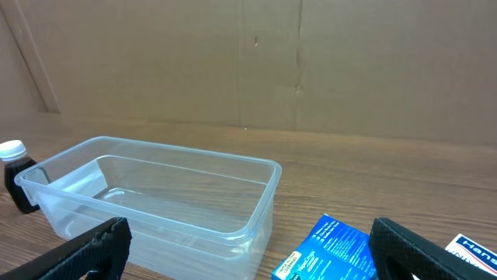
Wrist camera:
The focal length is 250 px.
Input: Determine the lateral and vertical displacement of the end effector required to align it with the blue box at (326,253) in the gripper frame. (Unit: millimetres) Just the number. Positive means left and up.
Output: (-84, -149)
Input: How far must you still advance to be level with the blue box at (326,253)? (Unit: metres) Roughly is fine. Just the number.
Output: 0.12
